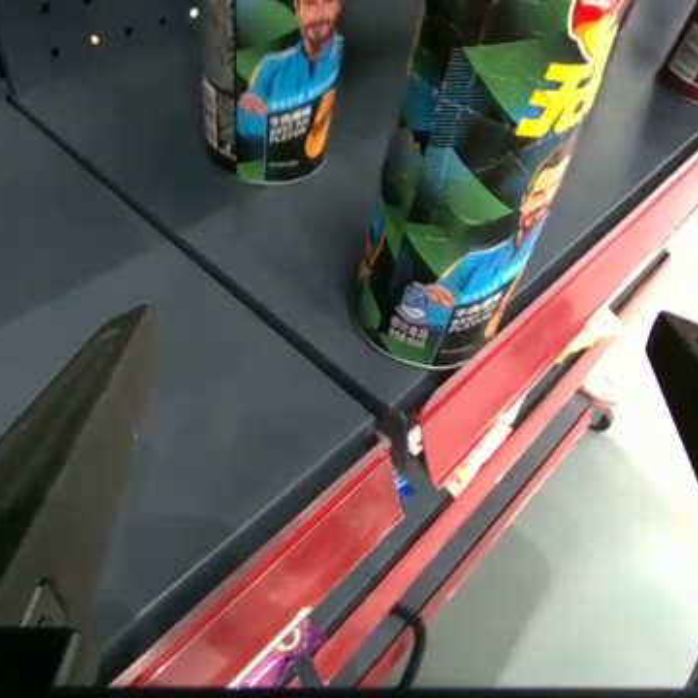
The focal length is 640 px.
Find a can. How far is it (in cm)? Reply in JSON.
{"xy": [272, 39], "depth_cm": 28.8}
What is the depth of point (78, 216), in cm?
30.7
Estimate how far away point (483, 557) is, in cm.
121.0
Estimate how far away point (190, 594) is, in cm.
20.6
